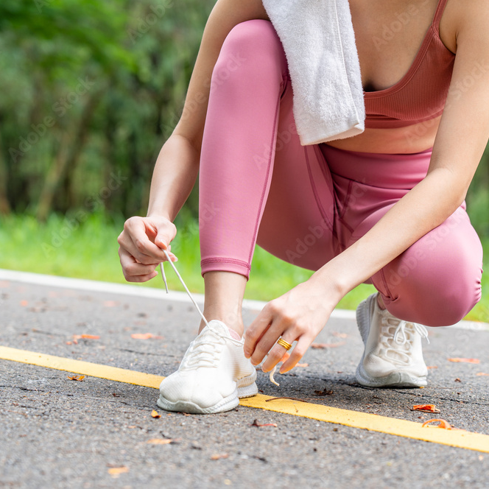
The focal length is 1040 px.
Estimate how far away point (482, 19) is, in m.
1.45
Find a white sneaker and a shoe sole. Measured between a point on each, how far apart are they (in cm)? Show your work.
White sneaker: pixel (210, 374), depth ≈ 142.6 cm
Shoe sole: pixel (219, 407), depth ≈ 142.6 cm
Offset across the image ≈ 4.7 cm
Depth offset = 142.6 - 142.6 = 0.0 cm
Total distance = √(offset across the image² + depth offset²) = √(4.7² + 0.0²) = 4.7 cm
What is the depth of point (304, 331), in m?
1.33
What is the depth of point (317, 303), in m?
1.34
